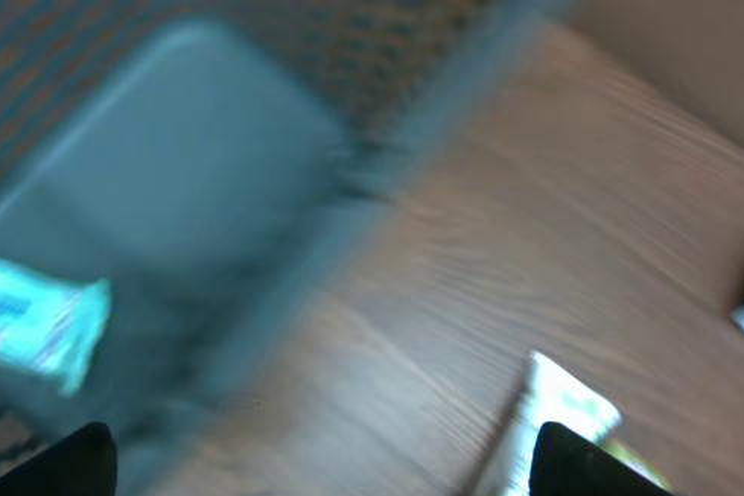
### Scanning this photo from bottom to top, which do you reach first, the pale green pouch or the white tube?
The white tube.

### If you push the white tube sideways from its right side, as seen from the camera, does it move away from the gripper or toward the gripper?
Toward the gripper.

### If you convert top-origin pixel y to y-up coordinates using y' = height - y, which has the smaller y', the pale green pouch or the white tube?
The white tube.

### In the picture, if the pale green pouch slid a little to the right, would the sideways gap between the pale green pouch and the white tube widen?
No.

### If the goal is to get the pale green pouch nearer the photo's vertical midline, should I tap its left or right side?
Left.

